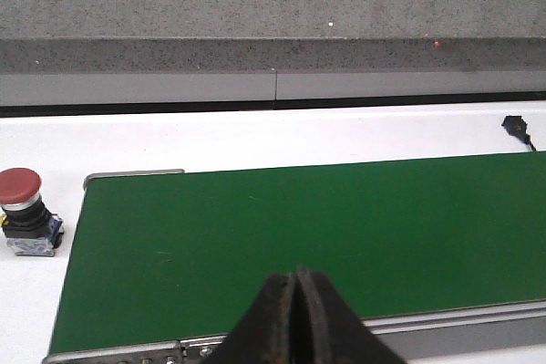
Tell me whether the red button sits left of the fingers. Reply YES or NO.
YES
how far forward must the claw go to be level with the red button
Approximately 243 mm.
